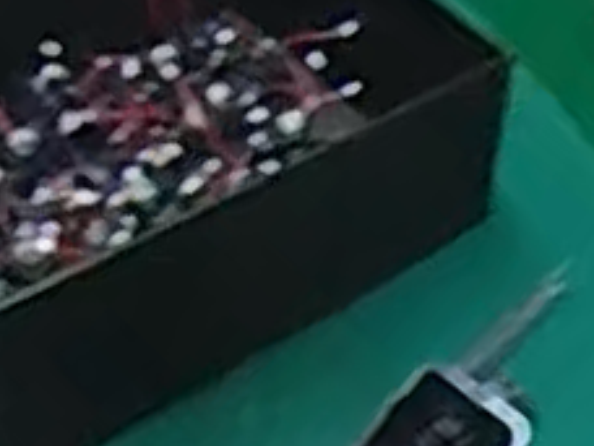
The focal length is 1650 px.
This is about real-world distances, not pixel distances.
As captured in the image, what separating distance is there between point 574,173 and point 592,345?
7.2 cm

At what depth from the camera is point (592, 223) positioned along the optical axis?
0.648 meters

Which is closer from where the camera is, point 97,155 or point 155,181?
point 155,181

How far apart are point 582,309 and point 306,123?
0.135 metres

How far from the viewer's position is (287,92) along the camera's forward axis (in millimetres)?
693

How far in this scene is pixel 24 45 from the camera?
0.675 meters

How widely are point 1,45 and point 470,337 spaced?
223 mm

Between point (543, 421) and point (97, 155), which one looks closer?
point (543, 421)

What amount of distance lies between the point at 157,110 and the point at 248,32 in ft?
0.194

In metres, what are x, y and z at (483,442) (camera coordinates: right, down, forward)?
(0.065, 0.076, 0.569)

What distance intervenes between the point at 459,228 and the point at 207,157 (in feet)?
0.340

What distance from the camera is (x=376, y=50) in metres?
0.685

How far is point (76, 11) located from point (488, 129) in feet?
0.595

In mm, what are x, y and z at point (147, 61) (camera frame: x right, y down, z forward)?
(-62, -67, 691)

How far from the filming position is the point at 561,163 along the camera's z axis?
0.649m

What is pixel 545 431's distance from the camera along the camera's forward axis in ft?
1.941

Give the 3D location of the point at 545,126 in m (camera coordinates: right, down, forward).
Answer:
(0.098, -0.038, 0.648)

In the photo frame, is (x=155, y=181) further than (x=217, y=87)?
No

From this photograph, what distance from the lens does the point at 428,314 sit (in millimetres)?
627

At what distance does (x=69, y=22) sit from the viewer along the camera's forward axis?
27.11 inches

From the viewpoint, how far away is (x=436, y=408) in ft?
1.854
